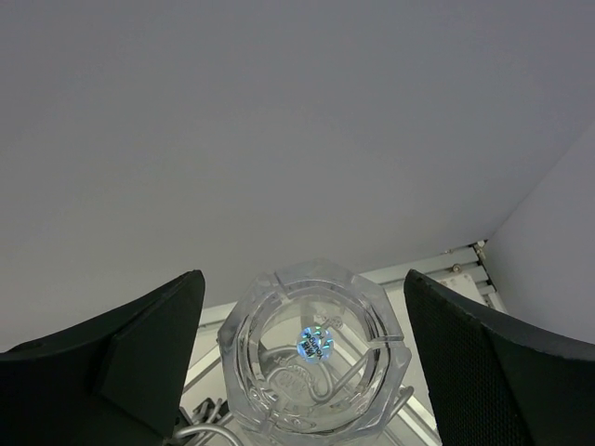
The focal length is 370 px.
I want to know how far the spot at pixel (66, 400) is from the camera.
6.6 cm
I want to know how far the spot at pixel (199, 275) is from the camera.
14.7 cm
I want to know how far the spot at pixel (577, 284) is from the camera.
38.6 cm
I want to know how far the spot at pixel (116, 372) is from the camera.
8.3 cm
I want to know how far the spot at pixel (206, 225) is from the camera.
32.7 cm
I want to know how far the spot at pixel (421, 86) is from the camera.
24.7 cm
